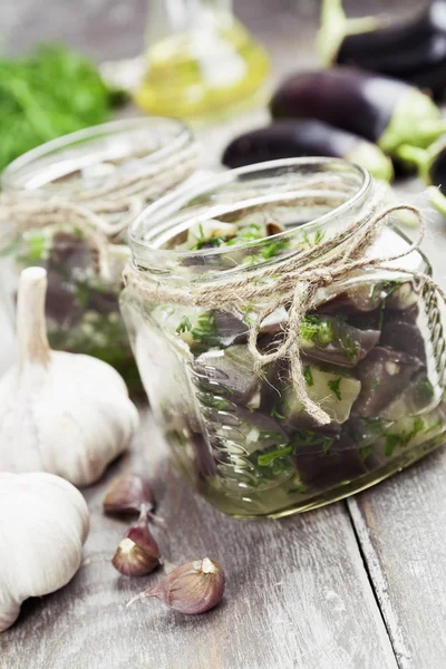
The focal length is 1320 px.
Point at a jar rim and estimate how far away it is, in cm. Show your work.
Position in the image: (226, 206)
Edges: (128, 235), (367, 171)
Apparent span = √((367 - 128)² + (235 - 171)²) = 247 px
Real span ≈ 8.3 cm
Distance = focal length × real span / apparent span = 1320 × 8.3 / 247 = 44.4 cm
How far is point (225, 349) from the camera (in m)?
0.395
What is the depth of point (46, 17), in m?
1.070
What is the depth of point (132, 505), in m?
0.437
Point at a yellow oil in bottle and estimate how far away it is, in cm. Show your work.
Position in the image: (203, 71)
Edges: (135, 94), (265, 52)
Apparent span = √((265 - 135)² + (94 - 52)²) = 137 px
Real span ≈ 8.3 cm
Distance = focal length × real span / apparent span = 1320 × 8.3 / 137 = 80.0 cm
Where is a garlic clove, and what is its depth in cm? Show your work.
Position in the image: (190, 588)
Edges: (127, 604), (224, 578)
Apparent span = √((224 - 127)² + (604 - 578)²) = 100 px
Real span ≈ 3.0 cm
Distance = focal length × real span / apparent span = 1320 × 3.0 / 100 = 39.6 cm
